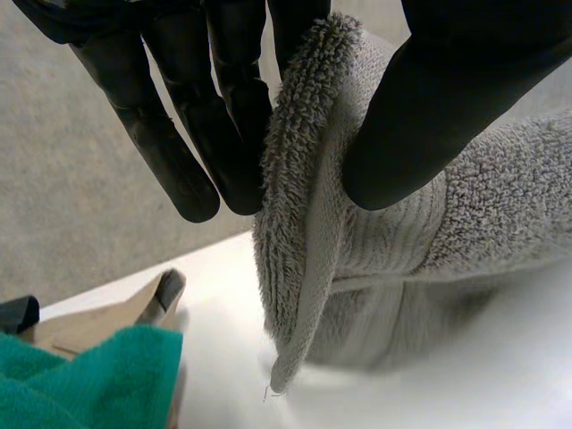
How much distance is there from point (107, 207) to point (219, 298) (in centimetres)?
25.3

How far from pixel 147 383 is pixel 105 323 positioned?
0.307 ft

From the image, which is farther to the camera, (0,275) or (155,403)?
(0,275)

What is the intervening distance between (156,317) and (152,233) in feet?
0.90

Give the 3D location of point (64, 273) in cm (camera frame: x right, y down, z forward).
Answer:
(-37.1, 9.3, 58.1)

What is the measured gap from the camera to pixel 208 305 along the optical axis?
47.3 cm

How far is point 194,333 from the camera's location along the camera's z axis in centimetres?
42.6

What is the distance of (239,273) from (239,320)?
0.11 meters

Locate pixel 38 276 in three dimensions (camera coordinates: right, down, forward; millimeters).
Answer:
(-405, 97, 567)

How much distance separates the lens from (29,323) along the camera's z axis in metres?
0.35

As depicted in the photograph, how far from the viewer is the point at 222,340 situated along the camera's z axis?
40.8 cm

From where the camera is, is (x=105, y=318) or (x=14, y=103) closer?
(x=105, y=318)

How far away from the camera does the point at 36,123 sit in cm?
49.7

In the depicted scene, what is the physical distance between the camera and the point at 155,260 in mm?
634

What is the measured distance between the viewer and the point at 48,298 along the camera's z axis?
0.58 metres

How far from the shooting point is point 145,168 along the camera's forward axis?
57.4 cm

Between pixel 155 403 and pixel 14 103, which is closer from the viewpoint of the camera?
pixel 155 403
